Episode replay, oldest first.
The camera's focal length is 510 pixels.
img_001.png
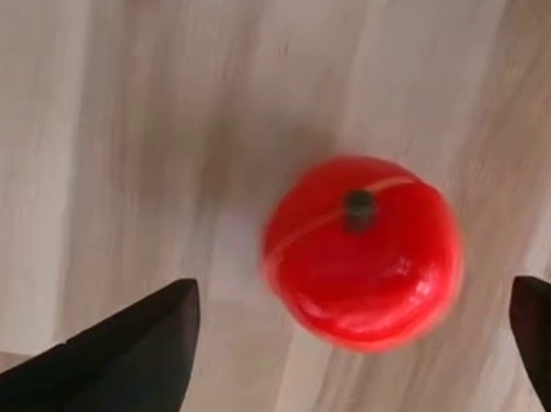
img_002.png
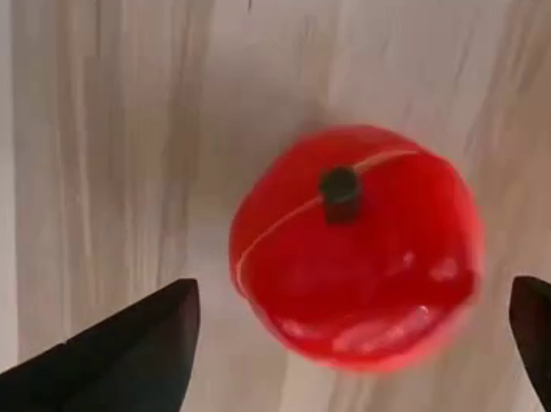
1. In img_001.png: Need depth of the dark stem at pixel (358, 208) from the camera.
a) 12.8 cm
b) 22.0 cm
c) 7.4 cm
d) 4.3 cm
a) 12.8 cm
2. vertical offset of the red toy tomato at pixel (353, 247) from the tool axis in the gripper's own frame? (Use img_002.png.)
1.5 cm up
